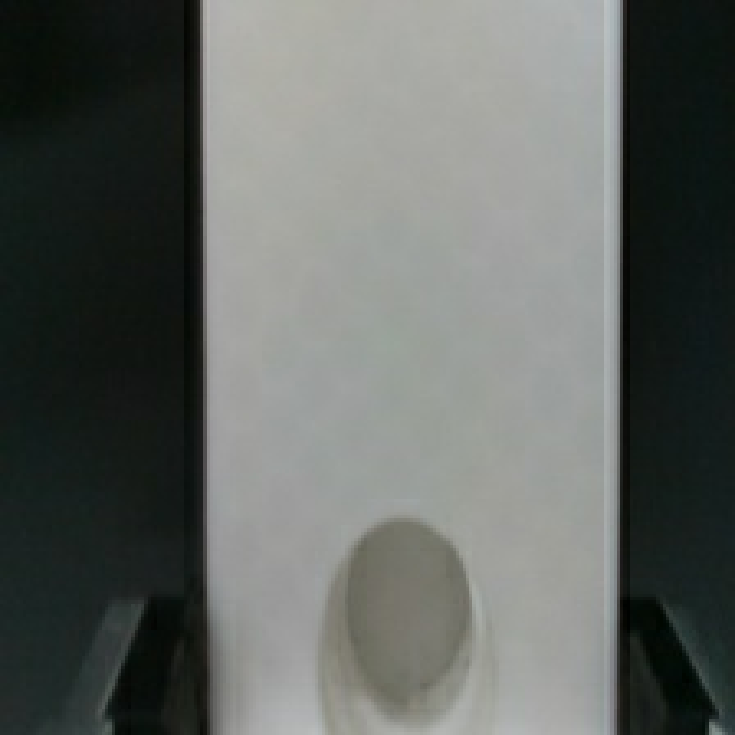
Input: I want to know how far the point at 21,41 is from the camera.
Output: ~9.9 cm
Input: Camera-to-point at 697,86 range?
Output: ~12.0 cm
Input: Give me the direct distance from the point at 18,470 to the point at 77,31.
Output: ~4.9 cm
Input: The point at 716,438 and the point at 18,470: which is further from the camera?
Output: The point at 716,438
